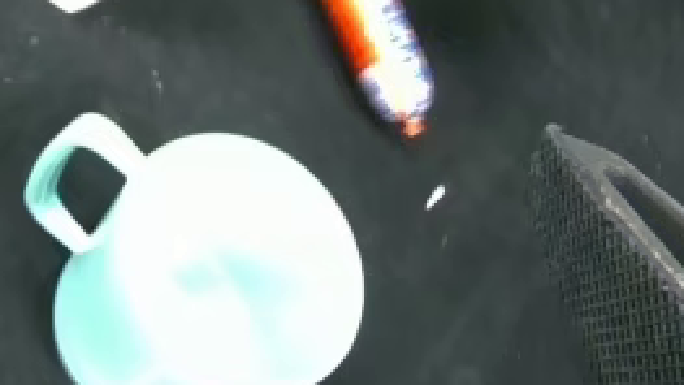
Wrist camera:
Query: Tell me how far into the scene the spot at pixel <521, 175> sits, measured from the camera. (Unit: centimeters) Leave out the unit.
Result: 45.8
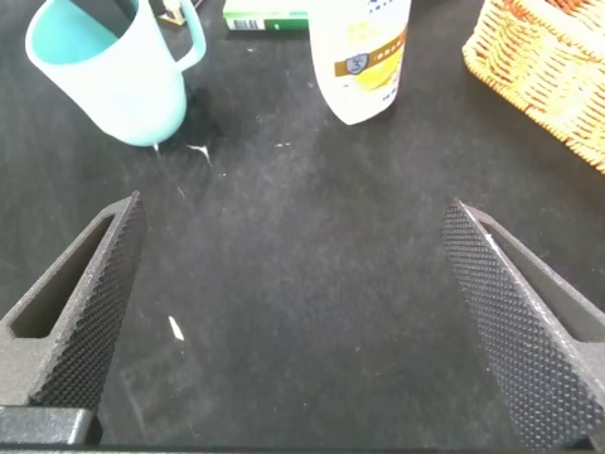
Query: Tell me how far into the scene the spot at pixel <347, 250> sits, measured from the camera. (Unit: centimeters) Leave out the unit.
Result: 26.5
